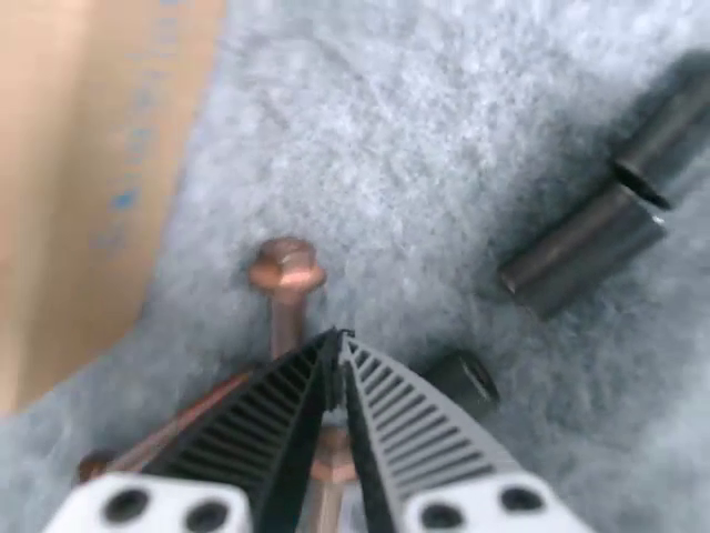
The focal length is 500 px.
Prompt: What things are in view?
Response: There are copper-coloured bolts, dark cylinders, a brown cardboard-like object with blue marks, and the gripper's fingers.

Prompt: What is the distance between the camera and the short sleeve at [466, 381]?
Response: Approximately 12.7 centimeters

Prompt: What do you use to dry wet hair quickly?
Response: A hairdryer

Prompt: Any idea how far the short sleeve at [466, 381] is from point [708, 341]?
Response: Approximately 6.3 centimeters

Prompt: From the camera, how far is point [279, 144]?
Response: Approximately 12.7 centimeters

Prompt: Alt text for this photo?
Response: A ribbed black gripper hovers over copper-coloured bolts and dark cylinders on a mottled grey surface.

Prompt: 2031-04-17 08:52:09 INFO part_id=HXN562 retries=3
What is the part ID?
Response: HXN562

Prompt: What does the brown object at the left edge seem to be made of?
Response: It looks like cardboard.

